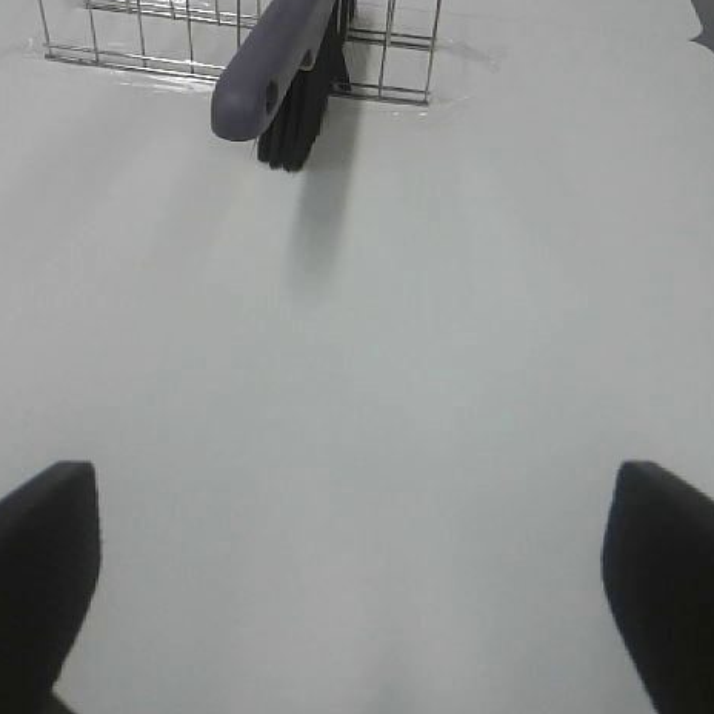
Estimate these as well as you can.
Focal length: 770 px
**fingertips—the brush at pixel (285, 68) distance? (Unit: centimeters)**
31.7 cm

